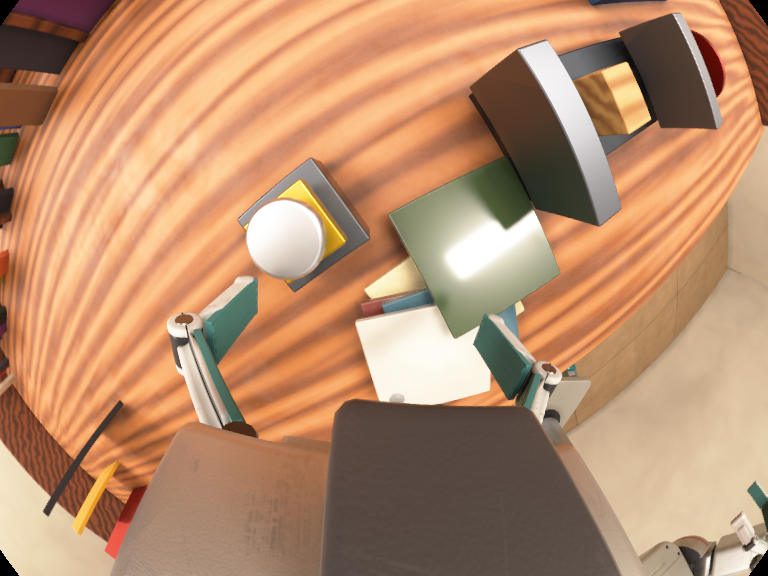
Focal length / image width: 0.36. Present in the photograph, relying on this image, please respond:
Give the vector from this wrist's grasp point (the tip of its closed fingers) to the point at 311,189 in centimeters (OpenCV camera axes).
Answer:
(-4.4, -8.5, 1.3)

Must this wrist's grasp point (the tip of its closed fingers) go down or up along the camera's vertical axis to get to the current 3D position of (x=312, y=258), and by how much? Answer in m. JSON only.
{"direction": "up", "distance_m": 0.034}

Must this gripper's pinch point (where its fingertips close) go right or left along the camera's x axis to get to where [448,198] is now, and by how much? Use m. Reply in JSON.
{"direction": "right", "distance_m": 0.064}

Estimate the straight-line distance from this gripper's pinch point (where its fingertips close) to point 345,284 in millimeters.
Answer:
111

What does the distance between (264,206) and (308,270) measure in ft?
0.162

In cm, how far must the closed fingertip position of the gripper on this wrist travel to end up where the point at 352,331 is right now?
13.1

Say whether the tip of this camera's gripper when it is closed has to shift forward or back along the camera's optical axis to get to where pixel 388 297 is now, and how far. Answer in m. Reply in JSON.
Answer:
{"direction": "forward", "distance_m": 0.096}

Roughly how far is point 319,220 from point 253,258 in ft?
0.165

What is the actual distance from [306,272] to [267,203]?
5.0 centimetres

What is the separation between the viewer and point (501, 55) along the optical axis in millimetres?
194

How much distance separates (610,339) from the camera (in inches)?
53.55

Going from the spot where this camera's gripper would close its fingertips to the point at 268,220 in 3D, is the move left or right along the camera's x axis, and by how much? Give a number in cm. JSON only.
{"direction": "left", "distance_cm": 6.3}

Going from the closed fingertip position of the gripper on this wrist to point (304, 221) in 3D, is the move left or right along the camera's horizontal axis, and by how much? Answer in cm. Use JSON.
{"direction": "left", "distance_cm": 4.0}

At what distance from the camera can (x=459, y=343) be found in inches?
10.72

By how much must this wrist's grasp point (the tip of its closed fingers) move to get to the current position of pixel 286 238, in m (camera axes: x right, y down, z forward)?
(-0.053, -0.047, -0.008)

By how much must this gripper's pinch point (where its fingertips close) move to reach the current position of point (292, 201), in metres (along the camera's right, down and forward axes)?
(-0.047, -0.068, -0.015)

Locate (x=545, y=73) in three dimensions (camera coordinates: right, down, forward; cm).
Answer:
(9.7, -12.9, 11.3)

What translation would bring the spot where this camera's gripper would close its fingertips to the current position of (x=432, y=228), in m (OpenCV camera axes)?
(0.050, -0.068, 0.066)

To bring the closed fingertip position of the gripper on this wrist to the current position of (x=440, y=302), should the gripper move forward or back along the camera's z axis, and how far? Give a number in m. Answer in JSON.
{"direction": "forward", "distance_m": 0.074}

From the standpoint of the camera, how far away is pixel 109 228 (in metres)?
0.229
